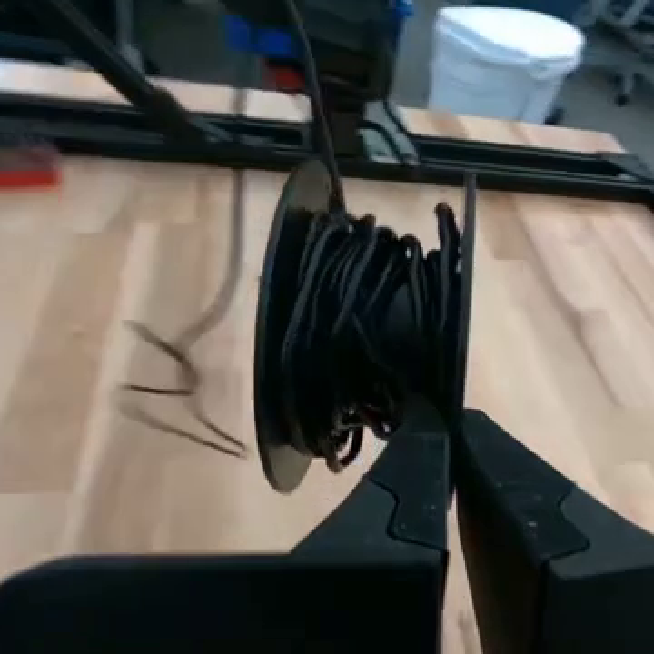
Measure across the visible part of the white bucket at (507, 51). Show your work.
Actual span ≈ 38.8 cm
Edge pixels: (433, 55), (570, 70)
Span in the image = √((570 − 433)² + (70 − 55)²) = 138 px
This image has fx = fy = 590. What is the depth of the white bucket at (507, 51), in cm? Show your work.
Distance from the camera = focal length × actual span / span in the image = 590 × 38.8 / 138 = 165.9 cm
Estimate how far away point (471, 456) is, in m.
0.084
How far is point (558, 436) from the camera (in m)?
0.400
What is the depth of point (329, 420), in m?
0.125
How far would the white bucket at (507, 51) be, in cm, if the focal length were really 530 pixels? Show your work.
Distance from the camera = focal length × actual span / span in the image = 530 × 38.8 / 138 = 149.0 cm
